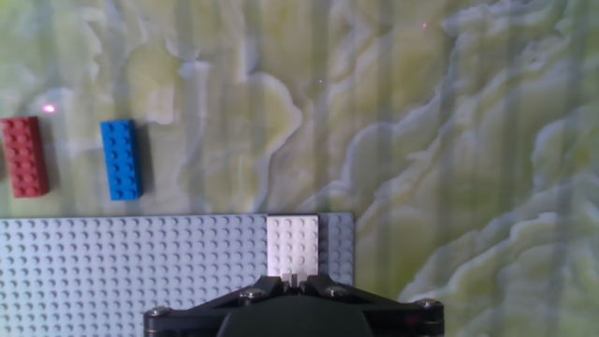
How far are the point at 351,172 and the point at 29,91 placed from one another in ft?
0.653

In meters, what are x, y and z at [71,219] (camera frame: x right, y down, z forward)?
(-0.143, 0.034, 0.263)

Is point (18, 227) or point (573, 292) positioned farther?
point (573, 292)

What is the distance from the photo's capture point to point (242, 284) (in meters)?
0.276

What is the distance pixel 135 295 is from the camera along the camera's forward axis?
27.3 cm

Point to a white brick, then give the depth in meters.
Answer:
[292, 245], 0.267 meters

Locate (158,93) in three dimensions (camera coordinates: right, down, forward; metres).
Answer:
(-0.086, -0.043, 0.254)

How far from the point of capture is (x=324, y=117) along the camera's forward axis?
0.857 feet

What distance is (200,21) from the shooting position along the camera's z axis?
0.248 metres

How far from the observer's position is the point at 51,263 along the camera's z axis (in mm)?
268

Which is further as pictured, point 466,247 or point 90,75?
point 466,247

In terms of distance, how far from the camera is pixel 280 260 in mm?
270

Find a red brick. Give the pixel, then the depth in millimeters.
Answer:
(24,156), 248 millimeters

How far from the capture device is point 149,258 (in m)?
0.268

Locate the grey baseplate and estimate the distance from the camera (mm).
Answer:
(131, 271), 272 mm

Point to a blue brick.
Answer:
(123,160)

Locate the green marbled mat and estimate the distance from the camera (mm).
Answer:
(422,122), 265 mm

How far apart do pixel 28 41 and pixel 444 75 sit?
24.6 cm

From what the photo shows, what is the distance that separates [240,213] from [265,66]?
9.3cm

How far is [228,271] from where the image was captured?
0.894 ft

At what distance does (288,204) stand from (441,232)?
10.2 cm
